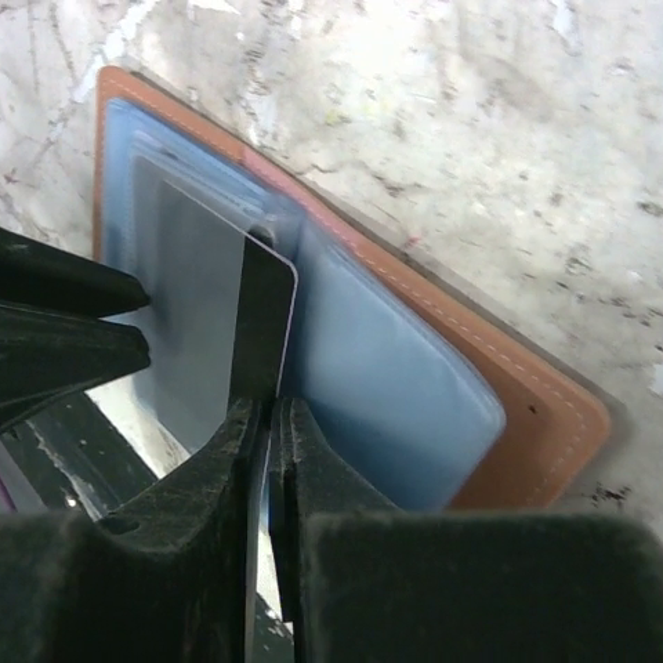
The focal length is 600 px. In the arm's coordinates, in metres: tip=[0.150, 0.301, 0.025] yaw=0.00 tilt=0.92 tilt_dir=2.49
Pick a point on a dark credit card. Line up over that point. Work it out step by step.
Dark credit card: at (265, 318)
Spot straight below the gripper: (310, 391)
Offset right in the image: about -0.007 m
Offset up in the image: about 0.021 m
Image right, in the arm's axes = (cos(yaw), sin(yaw)) = (cos(0.00), sin(0.00)) = (1.000, 0.000)
Image up, in the arm's axes = (-sin(yaw), cos(yaw)) = (0.000, 1.000)
Move = offset right * image right + offset up * image up = -0.007 * (1.000, 0.000) + 0.021 * (0.000, 1.000) = (-0.007, 0.021) m
Goal = tip + move = (0.150, 0.301) + (-0.007, 0.021) = (0.143, 0.322) m
Distance to move = sqrt((-0.007)^2 + 0.021^2) = 0.022 m
Lined up before moving (within 0.02 m)? 0.022 >= 0.02, so no
